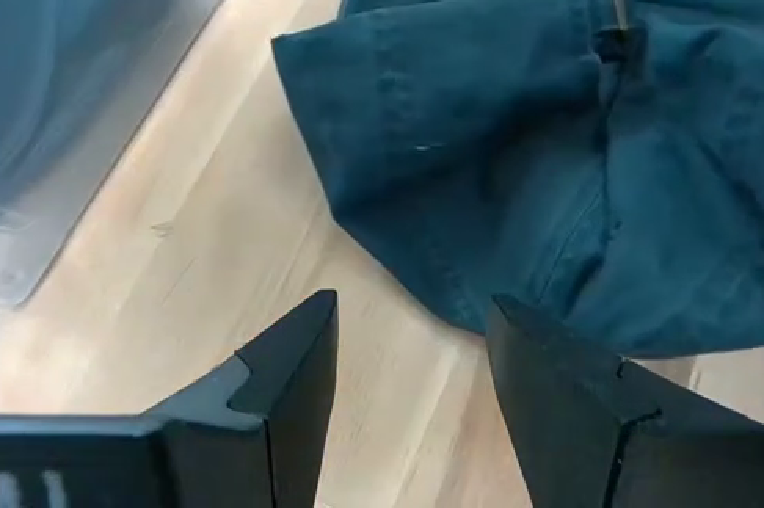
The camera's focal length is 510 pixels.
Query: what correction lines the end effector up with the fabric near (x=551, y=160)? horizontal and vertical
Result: I'd say 5.5 cm right and 1.5 cm up.
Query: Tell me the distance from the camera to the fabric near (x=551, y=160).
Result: Maybe 19.0 cm.
